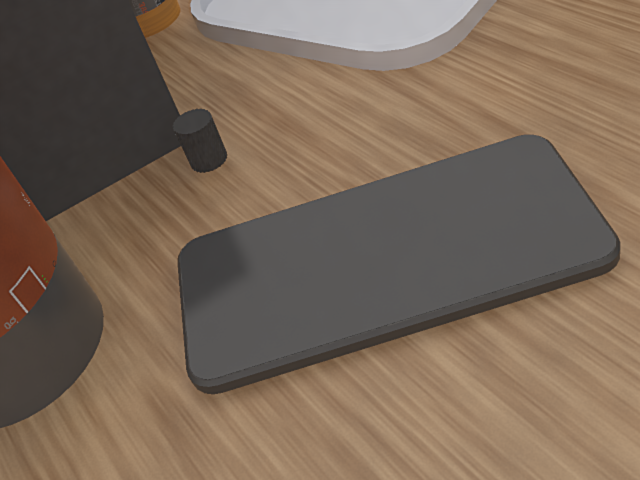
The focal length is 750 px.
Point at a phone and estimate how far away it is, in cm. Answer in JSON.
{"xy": [387, 261], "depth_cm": 28.2}
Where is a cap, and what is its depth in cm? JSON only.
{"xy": [200, 140], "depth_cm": 34.6}
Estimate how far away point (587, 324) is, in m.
0.253
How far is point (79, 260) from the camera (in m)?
0.337
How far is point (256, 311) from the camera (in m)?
0.280
